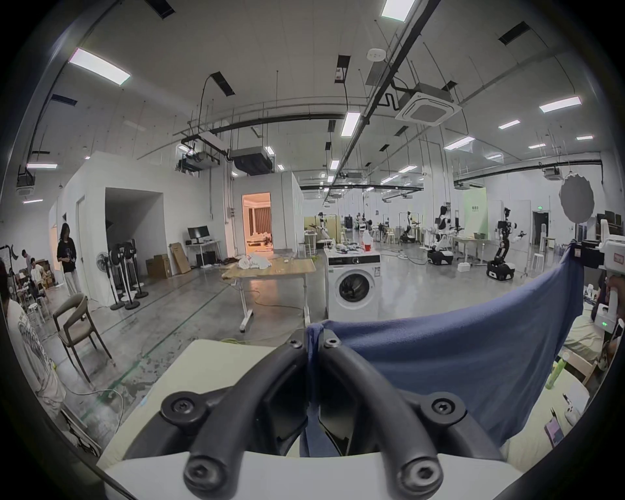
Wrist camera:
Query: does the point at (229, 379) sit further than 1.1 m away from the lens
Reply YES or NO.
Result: NO
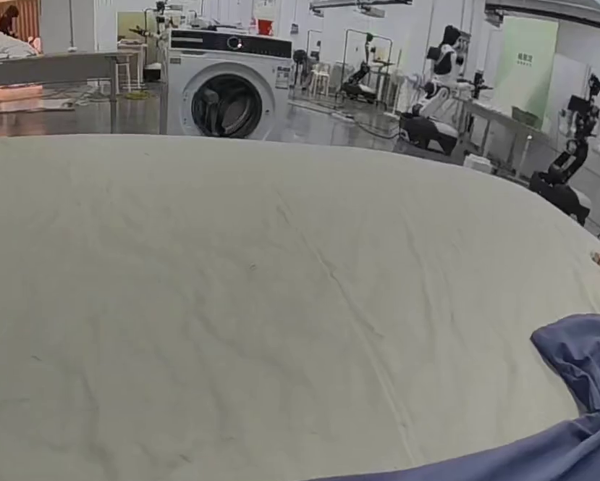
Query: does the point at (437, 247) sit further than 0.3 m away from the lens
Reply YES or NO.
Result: YES
